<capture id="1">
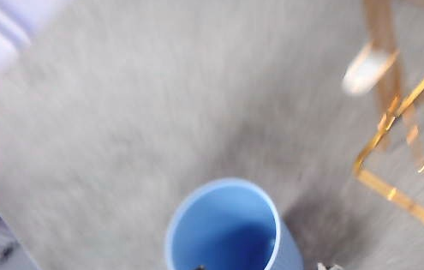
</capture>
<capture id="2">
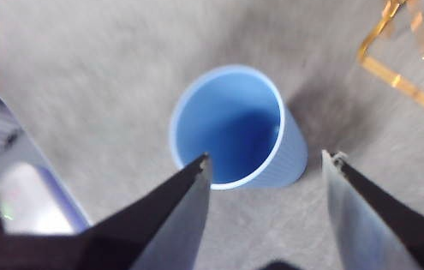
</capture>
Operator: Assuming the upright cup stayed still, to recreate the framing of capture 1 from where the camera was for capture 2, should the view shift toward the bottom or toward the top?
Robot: toward the top
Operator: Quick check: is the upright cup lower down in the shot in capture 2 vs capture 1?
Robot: no
